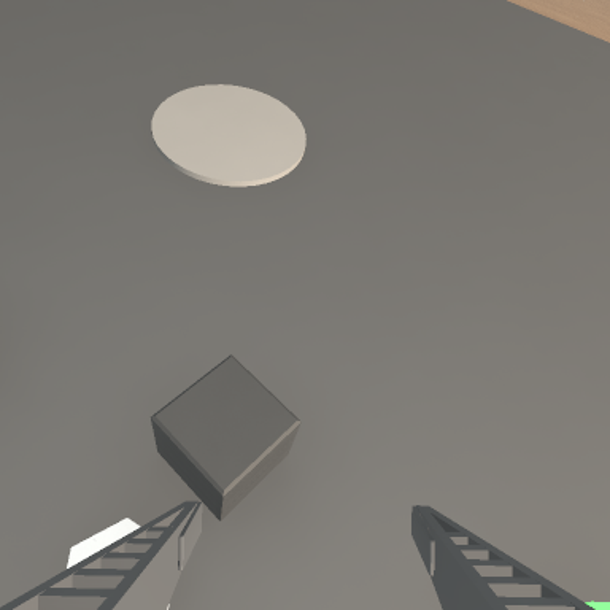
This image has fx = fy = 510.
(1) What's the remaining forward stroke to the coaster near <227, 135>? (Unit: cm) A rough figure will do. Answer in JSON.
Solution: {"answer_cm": 17}
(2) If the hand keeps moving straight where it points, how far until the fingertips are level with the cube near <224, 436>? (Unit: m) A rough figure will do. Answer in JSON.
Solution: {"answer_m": 0.03}
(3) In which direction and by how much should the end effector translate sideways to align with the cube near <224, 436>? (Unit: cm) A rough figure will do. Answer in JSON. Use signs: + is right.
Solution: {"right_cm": -3}
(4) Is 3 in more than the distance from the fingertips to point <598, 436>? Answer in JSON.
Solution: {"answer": false}
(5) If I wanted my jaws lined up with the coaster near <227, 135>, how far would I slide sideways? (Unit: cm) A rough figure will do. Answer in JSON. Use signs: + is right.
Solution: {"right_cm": -5}
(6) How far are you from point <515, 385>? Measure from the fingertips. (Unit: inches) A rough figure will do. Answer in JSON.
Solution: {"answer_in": 6}
